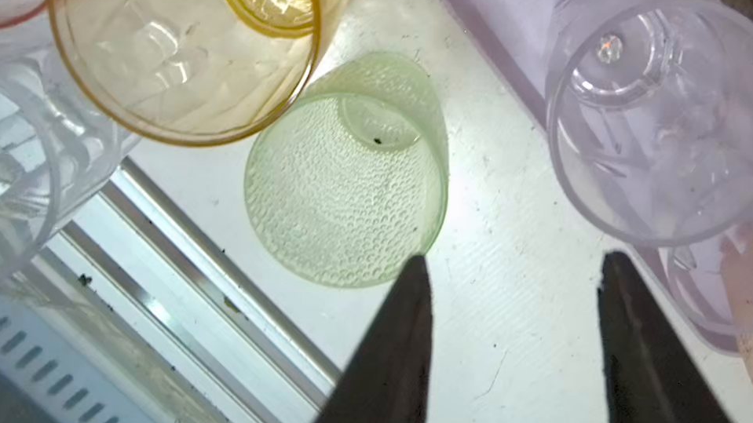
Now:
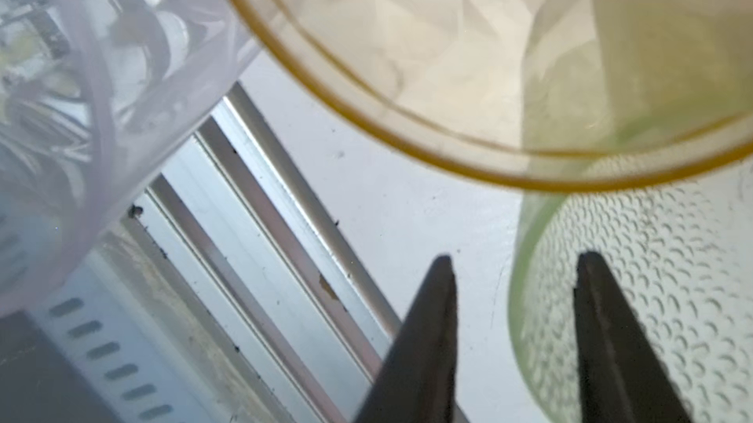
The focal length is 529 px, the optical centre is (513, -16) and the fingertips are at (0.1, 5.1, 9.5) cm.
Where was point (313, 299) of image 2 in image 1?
[221, 314]
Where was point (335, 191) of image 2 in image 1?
[218, 228]
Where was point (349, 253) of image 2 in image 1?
[237, 271]
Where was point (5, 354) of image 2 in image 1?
out of view
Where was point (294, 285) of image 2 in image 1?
[205, 306]
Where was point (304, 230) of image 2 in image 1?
[204, 263]
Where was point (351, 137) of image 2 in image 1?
[220, 187]
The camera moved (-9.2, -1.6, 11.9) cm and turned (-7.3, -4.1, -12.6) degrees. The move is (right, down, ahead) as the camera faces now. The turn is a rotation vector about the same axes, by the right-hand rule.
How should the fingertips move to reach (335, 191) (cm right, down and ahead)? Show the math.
Same point in image 1: (218, 228)
Lens distortion: small, but non-square pixels can throw off triangulation
Depth by eye ≈ 17.8 cm
Right of the camera ≈ -6.0 cm
Down from the camera ≈ 6.5 cm
From the fingertips = (right, down, depth) - fingertips = (-6.0, 6.5, 17.8) - (0.1, 5.1, 9.5) = (-6.1, 1.4, 8.3) cm
Would closing now pinch that exact spot? no
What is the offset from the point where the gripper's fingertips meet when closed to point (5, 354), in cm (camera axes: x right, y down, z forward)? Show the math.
Same point in image 1: out of view, so can't triangulate
Depth by eye ≈ 21.0 cm
Right of the camera ≈ -20.3 cm
Down from the camera ≈ 13.8 cm
From the fingertips = (right, down, depth) - fingertips = (-20.3, 13.8, 21.0) - (0.1, 5.1, 9.5) = (-20.4, 8.7, 11.5) cm
Would closing now pinch that exact spot? no
